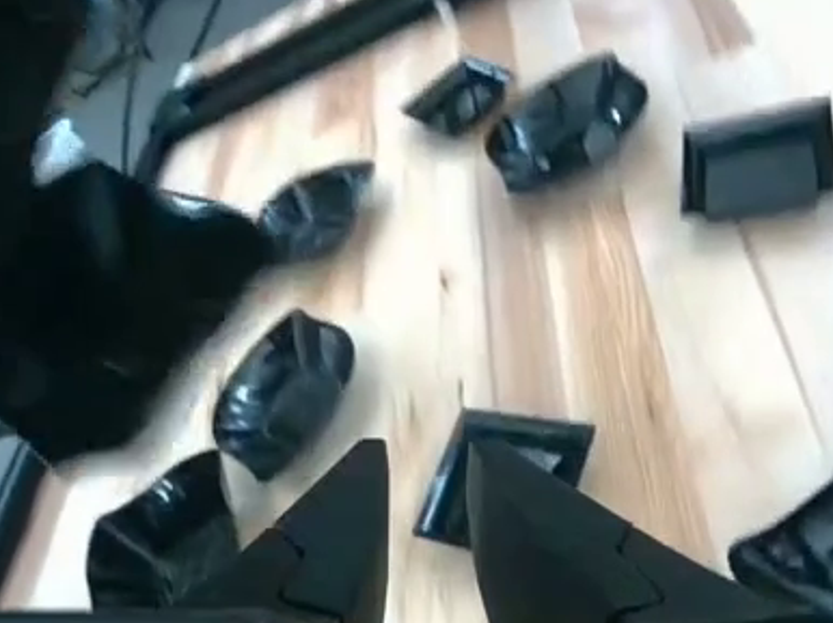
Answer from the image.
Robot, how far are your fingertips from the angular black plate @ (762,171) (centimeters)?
Measured from the fingertips, the angular black plate @ (762,171) is 29.1 cm away.

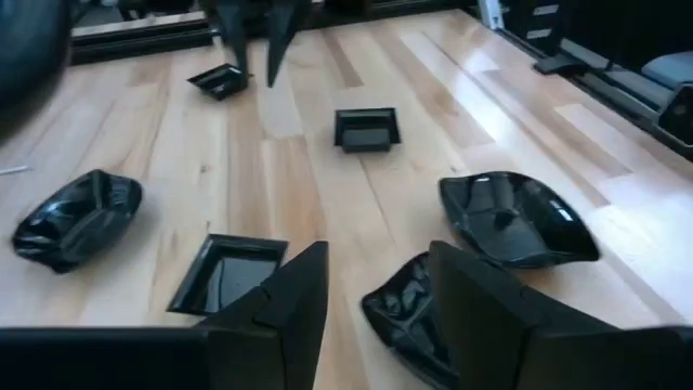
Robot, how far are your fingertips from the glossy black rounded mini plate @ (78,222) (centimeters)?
Measured from the fingertips, the glossy black rounded mini plate @ (78,222) is 25.6 cm away.

